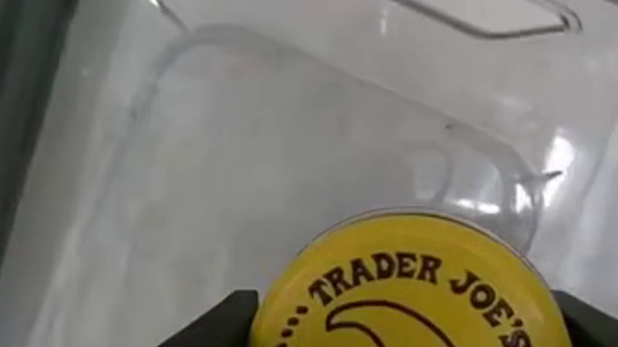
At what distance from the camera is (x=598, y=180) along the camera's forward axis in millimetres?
201

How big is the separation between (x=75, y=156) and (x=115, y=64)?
0.036m

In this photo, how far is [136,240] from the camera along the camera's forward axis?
216 mm

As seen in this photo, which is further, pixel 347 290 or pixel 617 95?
pixel 617 95

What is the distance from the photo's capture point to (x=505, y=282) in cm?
8.0

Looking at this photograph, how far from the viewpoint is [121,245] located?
8.53 inches

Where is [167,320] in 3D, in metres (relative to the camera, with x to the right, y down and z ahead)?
(-0.050, 0.052, 0.214)

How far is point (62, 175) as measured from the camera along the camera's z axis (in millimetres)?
219

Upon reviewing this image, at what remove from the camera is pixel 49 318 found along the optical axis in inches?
8.60

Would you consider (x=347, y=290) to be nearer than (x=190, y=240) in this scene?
Yes

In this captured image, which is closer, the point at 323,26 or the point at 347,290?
the point at 347,290

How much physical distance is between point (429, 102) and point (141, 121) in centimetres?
10.1

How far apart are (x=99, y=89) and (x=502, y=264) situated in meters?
0.176

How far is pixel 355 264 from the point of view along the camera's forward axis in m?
0.083

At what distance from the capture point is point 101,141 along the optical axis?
8.60 inches

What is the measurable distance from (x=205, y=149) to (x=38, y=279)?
0.077 meters

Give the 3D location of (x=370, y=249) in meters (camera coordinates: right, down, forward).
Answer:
(0.009, 0.011, 0.083)

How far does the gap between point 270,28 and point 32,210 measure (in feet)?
0.350

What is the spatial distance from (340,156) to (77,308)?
0.357ft

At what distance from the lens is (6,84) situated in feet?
0.699

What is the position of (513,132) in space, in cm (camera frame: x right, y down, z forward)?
(7.1, -1.4, 20.5)
